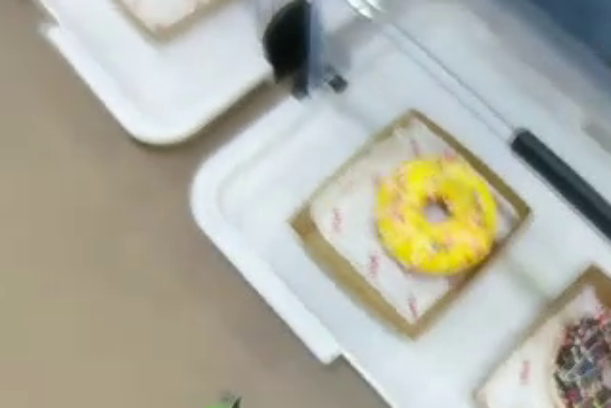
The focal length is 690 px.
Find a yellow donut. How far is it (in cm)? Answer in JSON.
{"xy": [449, 244], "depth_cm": 51.0}
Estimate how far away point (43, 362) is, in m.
0.488
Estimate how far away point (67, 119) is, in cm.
56.2
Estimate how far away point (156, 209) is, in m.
0.540
